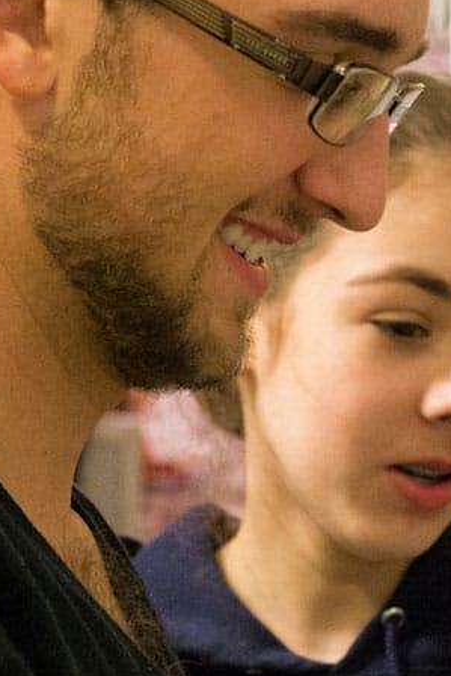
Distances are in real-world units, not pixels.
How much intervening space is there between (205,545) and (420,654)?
225 millimetres

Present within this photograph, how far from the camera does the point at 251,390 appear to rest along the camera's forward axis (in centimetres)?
133

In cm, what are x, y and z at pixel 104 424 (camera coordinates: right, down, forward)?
(-26, 19, 331)

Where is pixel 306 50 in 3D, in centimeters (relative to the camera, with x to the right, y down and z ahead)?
(4, -15, 80)

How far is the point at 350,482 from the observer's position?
123 cm

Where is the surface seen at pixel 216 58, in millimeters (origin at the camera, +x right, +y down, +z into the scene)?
(-5, -142, 781)

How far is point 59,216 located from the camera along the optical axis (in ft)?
2.53

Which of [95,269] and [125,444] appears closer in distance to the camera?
[95,269]

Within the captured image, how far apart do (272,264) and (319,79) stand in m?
0.49

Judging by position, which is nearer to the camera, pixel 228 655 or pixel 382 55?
pixel 382 55

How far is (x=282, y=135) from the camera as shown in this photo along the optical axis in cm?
82

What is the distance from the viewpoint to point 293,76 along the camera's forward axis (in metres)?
0.79

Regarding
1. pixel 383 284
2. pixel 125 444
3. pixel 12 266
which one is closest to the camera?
pixel 12 266

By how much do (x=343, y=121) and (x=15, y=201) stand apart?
0.18 meters

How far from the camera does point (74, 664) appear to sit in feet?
2.20

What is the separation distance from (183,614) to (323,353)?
27cm

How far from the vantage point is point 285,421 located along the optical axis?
4.14 ft

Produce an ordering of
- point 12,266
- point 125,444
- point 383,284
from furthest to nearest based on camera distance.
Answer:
point 125,444 → point 383,284 → point 12,266

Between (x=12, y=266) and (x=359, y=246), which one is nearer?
(x=12, y=266)

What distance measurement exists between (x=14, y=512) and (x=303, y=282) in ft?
1.94

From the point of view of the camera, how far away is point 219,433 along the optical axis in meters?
1.45

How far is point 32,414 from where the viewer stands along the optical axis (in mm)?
803

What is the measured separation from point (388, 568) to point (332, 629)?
70mm
